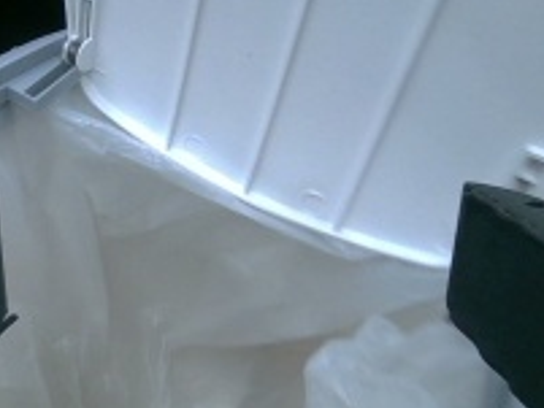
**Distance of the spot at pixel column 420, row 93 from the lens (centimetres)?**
Its depth is about 17.0 centimetres.

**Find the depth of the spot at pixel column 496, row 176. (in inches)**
Estimated at 6.8 inches.

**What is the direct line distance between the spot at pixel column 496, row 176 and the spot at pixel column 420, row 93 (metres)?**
Best guess: 0.031 metres.

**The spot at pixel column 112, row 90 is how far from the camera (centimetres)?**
Around 20.4 centimetres.

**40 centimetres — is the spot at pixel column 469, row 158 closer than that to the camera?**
Yes

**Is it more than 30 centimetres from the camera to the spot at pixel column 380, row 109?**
No

